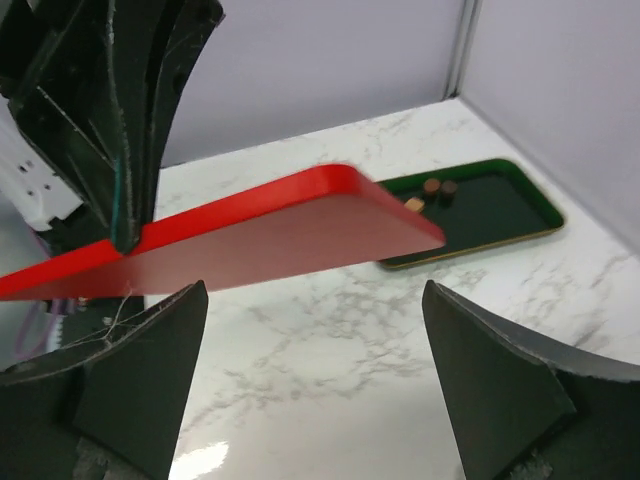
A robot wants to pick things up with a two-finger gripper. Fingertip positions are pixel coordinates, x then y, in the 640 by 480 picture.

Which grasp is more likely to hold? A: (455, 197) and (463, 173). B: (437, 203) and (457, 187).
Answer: B

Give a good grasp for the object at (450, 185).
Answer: [[416, 188], [461, 198]]

